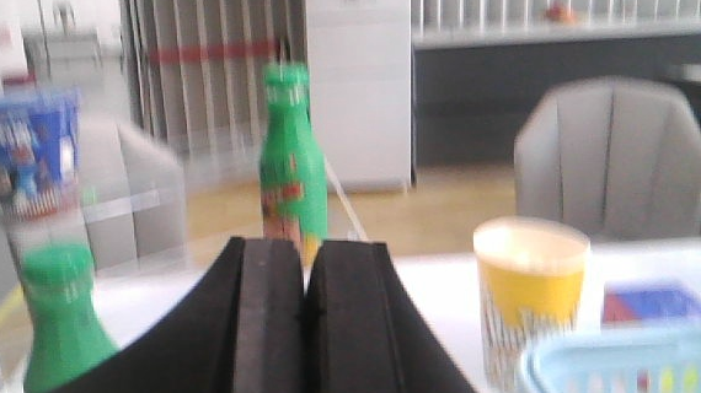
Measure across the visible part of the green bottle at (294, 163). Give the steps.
Actual size ≈ 6.2 cm
Opposite edges: (260, 163), (324, 163)
Size in pixels = 324 − 260 = 64 px
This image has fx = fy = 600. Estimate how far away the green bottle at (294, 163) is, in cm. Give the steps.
Depth = focal length × actual size ÷ size in pixels = 600 × 6.2 ÷ 64 = 58.1 cm
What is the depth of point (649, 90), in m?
1.67
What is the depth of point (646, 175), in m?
1.64
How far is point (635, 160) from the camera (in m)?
1.67
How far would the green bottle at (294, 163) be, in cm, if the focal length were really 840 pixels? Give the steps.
Depth = focal length × actual size ÷ size in pixels = 840 × 6.2 ÷ 64 = 81.4 cm
